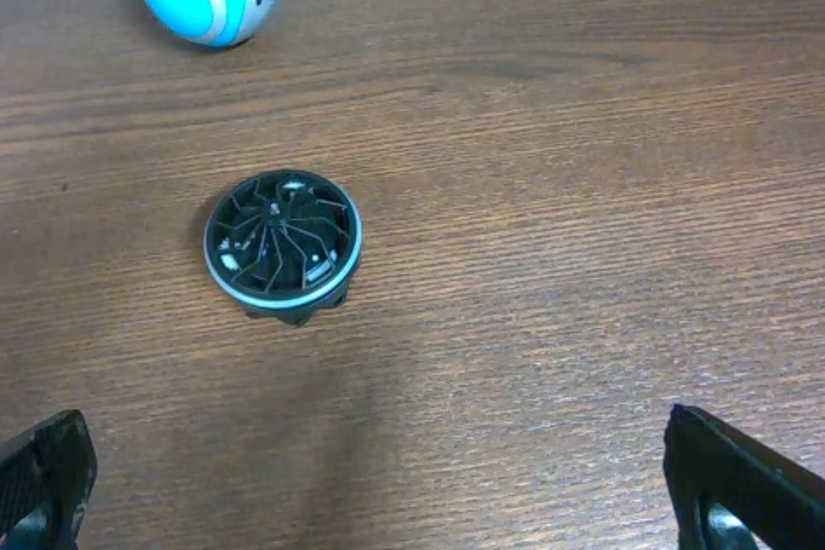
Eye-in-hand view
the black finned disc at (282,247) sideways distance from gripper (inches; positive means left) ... 1.1
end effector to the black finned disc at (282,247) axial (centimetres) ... 9.4
